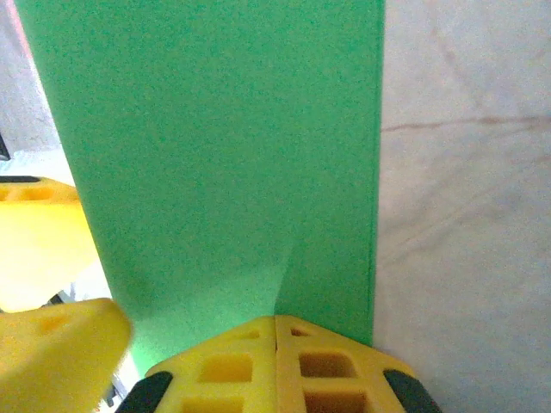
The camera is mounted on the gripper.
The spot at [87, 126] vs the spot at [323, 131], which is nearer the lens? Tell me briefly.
Looks like the spot at [323, 131].

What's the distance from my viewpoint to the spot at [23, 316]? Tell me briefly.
Looks like 0.076 m.

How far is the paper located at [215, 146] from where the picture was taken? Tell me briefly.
Close to 0.074 m.

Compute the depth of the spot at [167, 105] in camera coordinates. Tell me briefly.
0.074 m.

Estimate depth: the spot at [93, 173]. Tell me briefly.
Around 0.092 m.

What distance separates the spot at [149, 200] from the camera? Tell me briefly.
Around 0.088 m.

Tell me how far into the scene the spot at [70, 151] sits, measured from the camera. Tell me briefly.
Estimated at 0.092 m.

